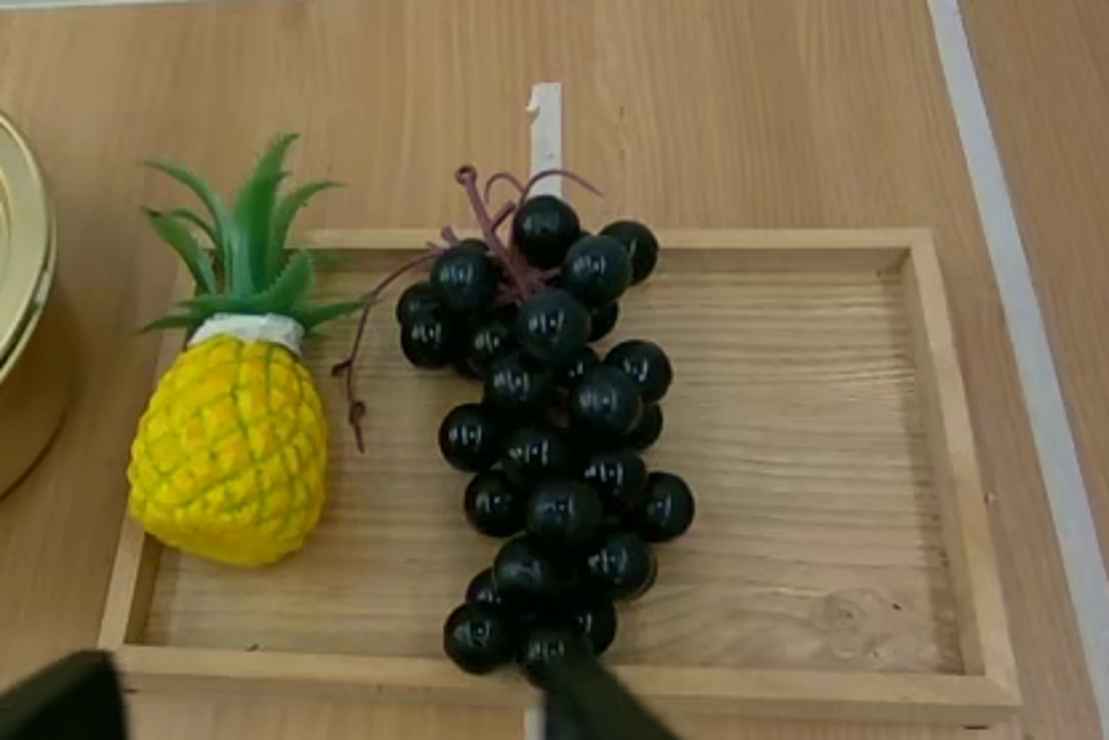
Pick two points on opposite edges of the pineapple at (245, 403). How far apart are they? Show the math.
Actual span ≈ 12.4 cm
Opposite edges: (234, 562), (263, 157)
Span in pixels = √((263 - 234)² + (562 - 157)²) = 406 px
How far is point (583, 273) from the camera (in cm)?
30.2
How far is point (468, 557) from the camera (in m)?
0.326
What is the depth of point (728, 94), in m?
0.413
